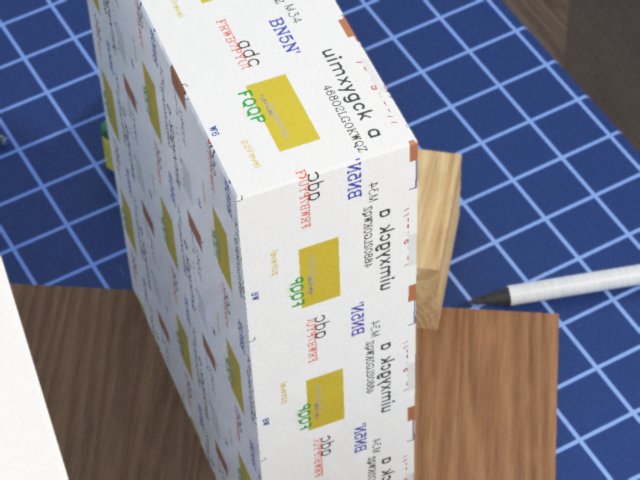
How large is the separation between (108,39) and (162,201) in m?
0.060

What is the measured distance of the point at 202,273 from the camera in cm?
68.9

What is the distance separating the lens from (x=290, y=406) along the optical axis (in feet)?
2.225

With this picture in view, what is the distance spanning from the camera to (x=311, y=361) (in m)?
0.664

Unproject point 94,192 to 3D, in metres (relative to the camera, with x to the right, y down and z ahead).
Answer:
(-0.100, -0.021, 0.912)

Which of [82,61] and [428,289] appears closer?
[428,289]

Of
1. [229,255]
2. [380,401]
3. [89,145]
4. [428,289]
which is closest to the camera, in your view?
[229,255]

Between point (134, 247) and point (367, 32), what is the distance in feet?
0.651

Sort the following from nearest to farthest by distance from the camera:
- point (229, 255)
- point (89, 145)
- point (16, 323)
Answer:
point (16, 323), point (229, 255), point (89, 145)

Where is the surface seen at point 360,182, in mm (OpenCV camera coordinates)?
(12, -17, 607)

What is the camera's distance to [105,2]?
2.317 feet

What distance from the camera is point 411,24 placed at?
0.973m

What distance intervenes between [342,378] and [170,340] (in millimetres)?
151

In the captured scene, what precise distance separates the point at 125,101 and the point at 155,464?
163 millimetres

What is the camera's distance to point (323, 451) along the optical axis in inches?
27.79

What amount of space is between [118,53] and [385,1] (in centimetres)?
29.2

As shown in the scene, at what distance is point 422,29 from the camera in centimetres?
97.1

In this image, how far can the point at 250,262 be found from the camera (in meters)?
0.614

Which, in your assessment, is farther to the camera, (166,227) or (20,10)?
(20,10)

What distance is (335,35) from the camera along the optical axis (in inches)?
24.86

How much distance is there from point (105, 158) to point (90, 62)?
69 millimetres

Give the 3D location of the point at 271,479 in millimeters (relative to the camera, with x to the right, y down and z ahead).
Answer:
(-17, 82, 706)
